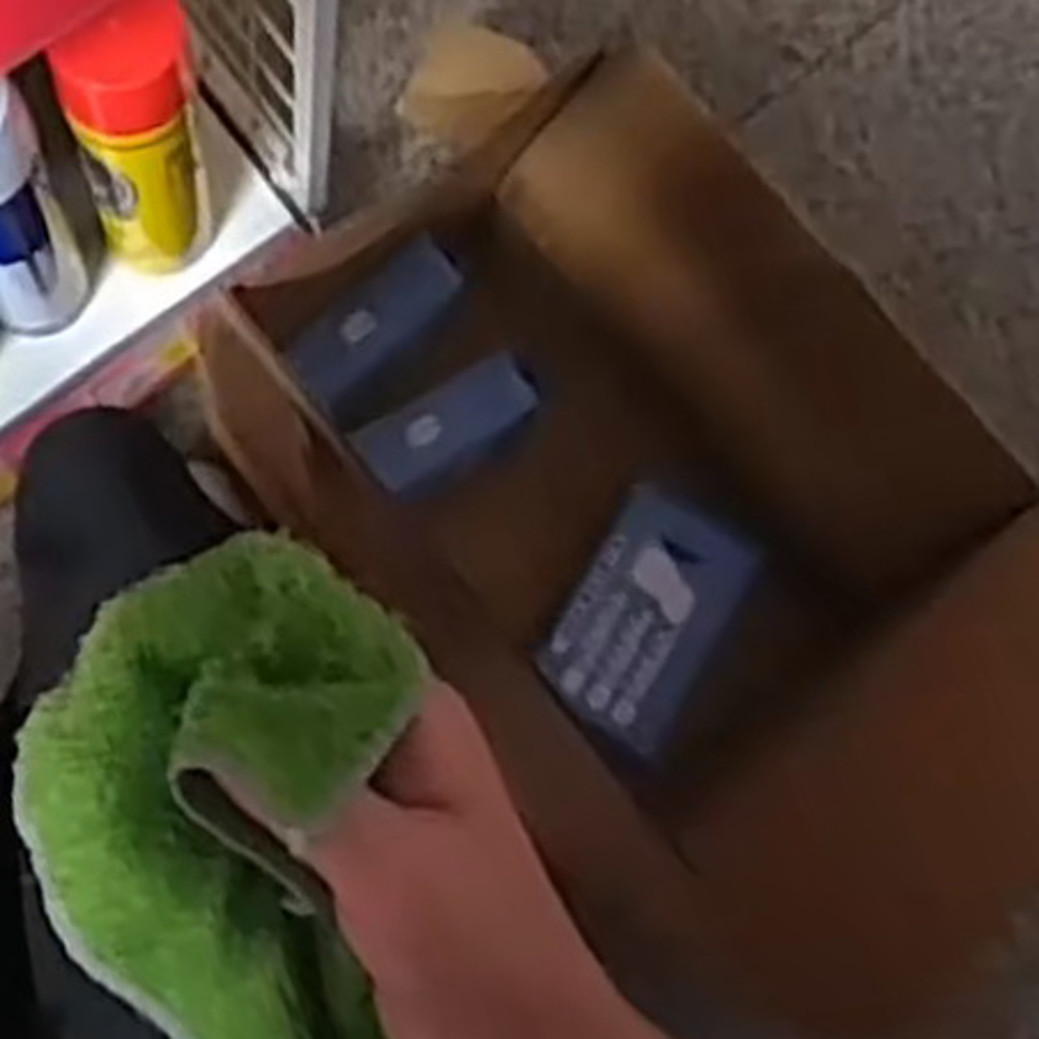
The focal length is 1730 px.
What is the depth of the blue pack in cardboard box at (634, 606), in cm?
102.4
